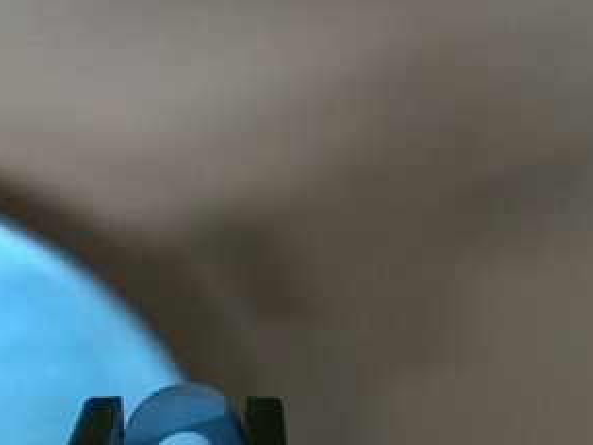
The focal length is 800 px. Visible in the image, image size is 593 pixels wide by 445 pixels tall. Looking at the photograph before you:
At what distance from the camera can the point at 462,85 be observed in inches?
8.07

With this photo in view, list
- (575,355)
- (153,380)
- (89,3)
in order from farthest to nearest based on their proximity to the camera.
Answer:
(575,355) → (153,380) → (89,3)

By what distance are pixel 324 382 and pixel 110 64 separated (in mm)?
110

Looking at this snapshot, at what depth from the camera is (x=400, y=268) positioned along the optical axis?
0.226 meters

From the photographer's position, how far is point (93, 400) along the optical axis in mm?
160

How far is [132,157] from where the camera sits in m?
0.211

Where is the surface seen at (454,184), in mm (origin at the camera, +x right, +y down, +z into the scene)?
(41, -10, 216)

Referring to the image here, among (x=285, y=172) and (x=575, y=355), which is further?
(x=575, y=355)

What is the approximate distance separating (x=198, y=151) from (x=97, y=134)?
27 millimetres

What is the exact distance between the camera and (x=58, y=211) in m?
0.217

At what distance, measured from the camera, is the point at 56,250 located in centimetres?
22.2

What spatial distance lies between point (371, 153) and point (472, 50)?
37mm

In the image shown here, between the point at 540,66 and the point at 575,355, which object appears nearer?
the point at 540,66

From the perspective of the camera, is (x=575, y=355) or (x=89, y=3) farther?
(x=575, y=355)

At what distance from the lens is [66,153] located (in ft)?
0.690

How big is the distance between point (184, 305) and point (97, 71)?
0.071 m

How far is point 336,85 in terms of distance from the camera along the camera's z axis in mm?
204

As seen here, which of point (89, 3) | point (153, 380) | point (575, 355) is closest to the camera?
point (89, 3)

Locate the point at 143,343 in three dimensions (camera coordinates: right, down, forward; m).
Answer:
(-0.040, 0.031, 0.206)

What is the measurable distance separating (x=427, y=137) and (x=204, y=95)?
0.193ft

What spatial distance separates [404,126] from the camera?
0.209 meters

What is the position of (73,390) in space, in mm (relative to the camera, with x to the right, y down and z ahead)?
(-64, 48, 229)

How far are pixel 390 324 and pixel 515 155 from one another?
5.9 centimetres
